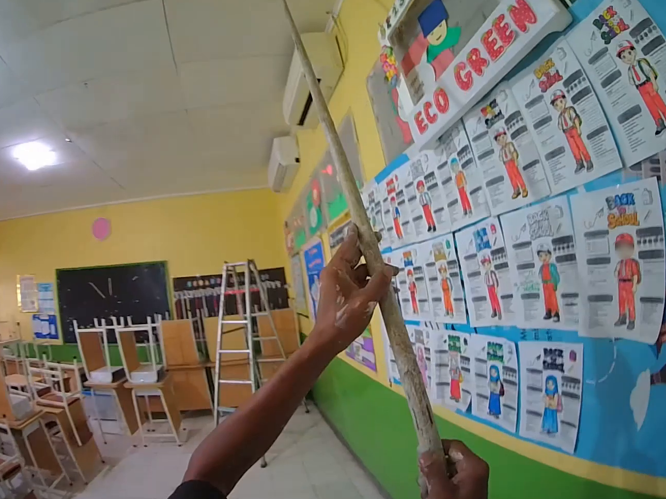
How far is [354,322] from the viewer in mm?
349

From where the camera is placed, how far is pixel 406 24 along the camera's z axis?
39.15 inches

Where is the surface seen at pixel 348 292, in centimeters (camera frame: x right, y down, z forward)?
(1.8, 5.0, 36.4)

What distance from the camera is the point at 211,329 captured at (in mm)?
4706

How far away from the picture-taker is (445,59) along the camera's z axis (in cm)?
83.4

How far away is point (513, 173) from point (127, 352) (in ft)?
14.15

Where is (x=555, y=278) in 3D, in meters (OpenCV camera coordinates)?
(0.508, 0.079, 0.598)

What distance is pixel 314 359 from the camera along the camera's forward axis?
0.35 metres

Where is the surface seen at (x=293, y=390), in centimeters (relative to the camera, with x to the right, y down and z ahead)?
(-4.5, 16.4, 34.0)

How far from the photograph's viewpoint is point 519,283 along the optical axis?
0.70 metres

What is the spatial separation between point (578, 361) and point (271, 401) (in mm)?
652

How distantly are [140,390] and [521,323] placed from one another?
13.898 ft

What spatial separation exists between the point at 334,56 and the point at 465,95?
126.7 cm

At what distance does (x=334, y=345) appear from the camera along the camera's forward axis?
351 mm

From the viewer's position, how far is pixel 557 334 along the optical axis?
0.59 meters

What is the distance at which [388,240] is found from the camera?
1.38m
